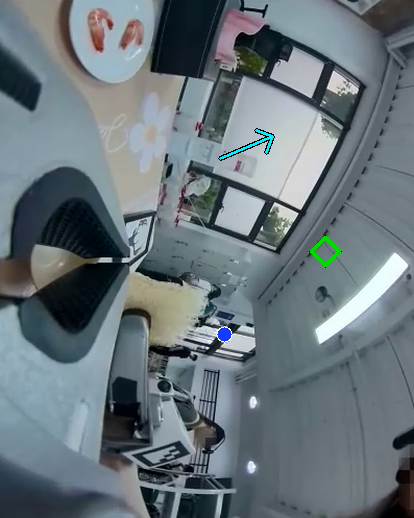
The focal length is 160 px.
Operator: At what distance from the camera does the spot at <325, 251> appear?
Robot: about 7.5 feet
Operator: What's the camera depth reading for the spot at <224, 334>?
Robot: about 15.0 feet
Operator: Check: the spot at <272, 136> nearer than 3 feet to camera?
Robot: no
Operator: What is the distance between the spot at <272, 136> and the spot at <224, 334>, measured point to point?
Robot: about 16.5 feet
